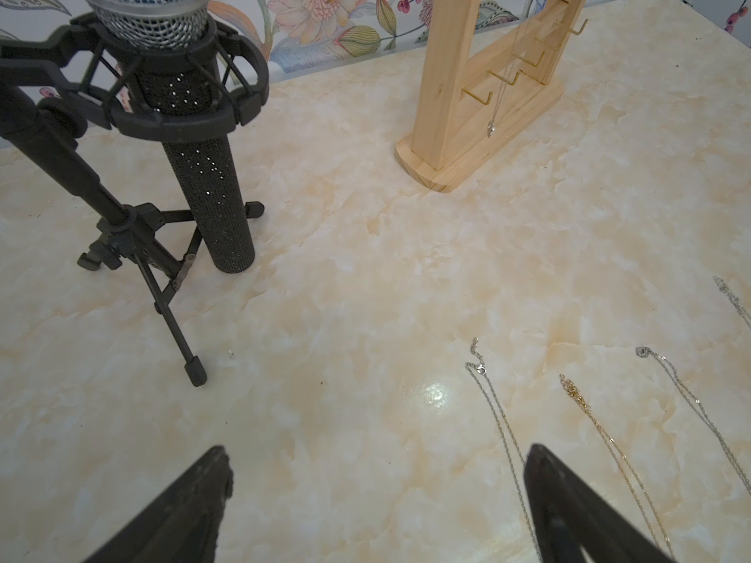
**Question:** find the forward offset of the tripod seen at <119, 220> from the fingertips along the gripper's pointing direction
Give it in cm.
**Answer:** 15.4cm

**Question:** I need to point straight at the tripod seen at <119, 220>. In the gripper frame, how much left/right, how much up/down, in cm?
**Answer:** left: 17.8cm, up: 2.3cm

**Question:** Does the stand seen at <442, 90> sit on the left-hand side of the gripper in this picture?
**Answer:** no

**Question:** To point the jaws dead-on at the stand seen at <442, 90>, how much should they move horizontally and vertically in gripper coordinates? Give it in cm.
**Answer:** right: 5.6cm, up: 10.0cm

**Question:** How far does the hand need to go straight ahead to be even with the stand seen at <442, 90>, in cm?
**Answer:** 26.5cm

